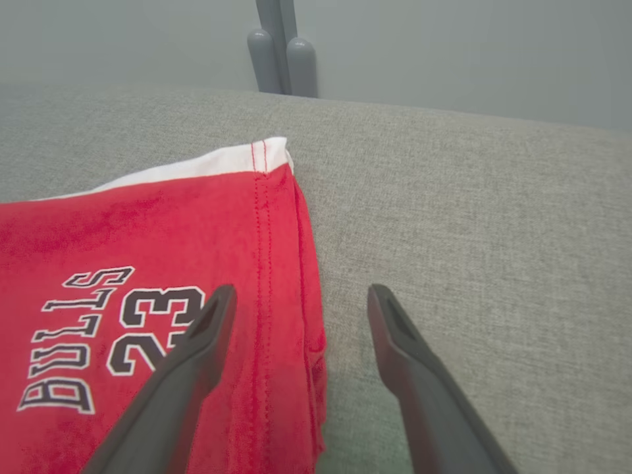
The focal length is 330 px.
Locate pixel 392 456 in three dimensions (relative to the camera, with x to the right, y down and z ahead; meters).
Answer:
(0.025, 0.072, 0.102)

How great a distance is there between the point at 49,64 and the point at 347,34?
2.031 ft

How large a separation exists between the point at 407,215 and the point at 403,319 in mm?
78

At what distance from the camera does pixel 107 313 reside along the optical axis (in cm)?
11.3

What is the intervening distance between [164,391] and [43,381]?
7.2cm

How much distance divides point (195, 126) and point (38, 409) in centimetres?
16.9

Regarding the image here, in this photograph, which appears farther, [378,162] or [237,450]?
[378,162]

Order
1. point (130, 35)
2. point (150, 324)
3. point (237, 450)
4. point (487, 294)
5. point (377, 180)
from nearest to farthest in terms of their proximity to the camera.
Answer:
point (237, 450)
point (150, 324)
point (487, 294)
point (377, 180)
point (130, 35)

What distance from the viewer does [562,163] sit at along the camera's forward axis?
0.580ft

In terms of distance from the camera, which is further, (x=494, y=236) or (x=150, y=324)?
(x=494, y=236)

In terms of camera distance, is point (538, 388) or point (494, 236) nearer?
point (538, 388)

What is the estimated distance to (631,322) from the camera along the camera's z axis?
126 millimetres

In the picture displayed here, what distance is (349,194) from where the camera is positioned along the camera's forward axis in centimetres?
16.6

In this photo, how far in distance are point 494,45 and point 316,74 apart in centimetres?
23.2

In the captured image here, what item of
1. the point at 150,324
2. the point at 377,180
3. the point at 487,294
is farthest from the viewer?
the point at 377,180

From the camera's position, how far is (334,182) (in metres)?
0.171

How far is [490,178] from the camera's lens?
6.72 inches

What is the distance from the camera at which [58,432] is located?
89 mm

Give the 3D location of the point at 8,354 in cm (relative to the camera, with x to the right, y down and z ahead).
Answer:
(-11.0, 4.2, 10.4)

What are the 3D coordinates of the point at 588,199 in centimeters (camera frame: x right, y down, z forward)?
(12.8, -1.7, 16.1)

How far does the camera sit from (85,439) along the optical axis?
0.089 meters

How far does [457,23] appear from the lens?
0.404m

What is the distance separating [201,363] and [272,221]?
0.076 metres
